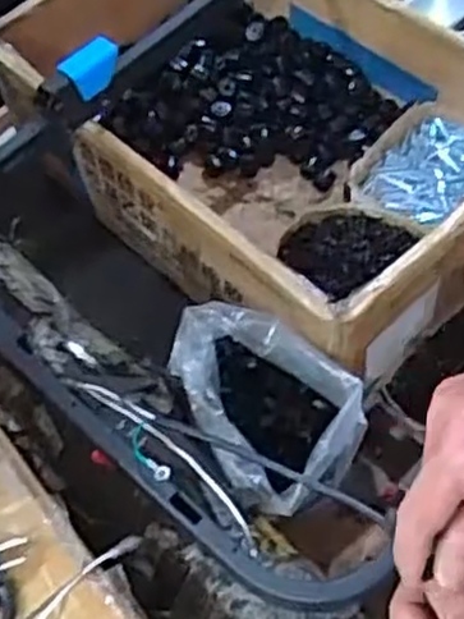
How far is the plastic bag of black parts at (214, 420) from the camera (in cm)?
76.5
